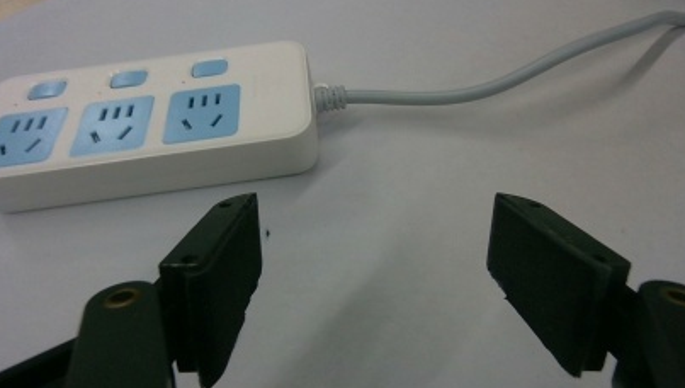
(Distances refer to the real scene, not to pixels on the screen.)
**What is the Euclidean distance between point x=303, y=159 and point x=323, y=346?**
approximately 0.084 meters

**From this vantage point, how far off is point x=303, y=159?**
approximately 0.176 meters

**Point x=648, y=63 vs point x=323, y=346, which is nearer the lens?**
point x=323, y=346

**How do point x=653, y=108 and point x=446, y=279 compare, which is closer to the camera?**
point x=446, y=279

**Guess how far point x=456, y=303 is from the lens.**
approximately 0.146 meters

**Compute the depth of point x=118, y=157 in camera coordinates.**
approximately 0.161 meters

